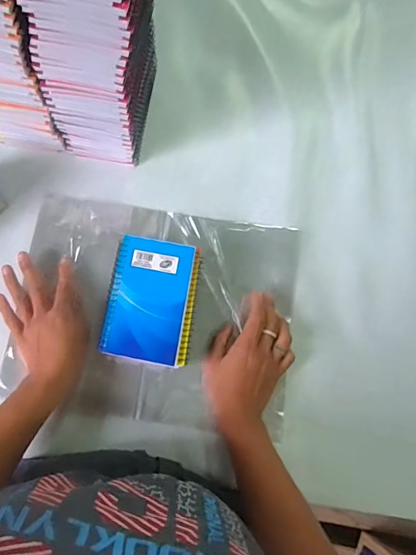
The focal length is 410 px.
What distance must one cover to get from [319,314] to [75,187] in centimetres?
34.4

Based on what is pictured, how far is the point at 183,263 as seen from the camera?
457 millimetres

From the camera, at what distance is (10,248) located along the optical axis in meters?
0.48

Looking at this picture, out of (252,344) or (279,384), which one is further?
(279,384)

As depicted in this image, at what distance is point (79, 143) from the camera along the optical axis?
19.97 inches

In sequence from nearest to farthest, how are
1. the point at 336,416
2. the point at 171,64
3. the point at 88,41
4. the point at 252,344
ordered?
the point at 88,41 → the point at 252,344 → the point at 336,416 → the point at 171,64

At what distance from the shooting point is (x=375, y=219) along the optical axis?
1.853 feet

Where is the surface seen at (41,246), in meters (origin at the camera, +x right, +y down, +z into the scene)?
(-0.208, -0.039, 0.491)

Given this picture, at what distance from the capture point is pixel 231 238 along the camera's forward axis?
0.53 meters

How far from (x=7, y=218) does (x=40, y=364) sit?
20.0 cm

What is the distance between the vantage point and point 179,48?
0.56 metres

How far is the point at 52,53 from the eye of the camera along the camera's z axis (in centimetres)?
35.1

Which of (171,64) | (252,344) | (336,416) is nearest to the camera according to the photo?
(252,344)

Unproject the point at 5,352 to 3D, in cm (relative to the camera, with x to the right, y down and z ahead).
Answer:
(-24.0, 8.9, 46.2)

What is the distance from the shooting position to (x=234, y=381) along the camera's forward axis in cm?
45.2

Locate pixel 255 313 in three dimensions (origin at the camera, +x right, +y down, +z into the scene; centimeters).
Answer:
(5.0, 3.9, 47.6)

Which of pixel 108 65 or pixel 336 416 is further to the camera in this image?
pixel 336 416

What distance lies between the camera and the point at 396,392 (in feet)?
1.69

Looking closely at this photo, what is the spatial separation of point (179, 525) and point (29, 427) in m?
0.19

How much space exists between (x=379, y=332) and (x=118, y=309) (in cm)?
31.1

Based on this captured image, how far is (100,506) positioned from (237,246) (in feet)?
1.10

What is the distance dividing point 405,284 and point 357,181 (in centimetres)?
14.2

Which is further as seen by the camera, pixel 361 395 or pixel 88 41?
pixel 361 395
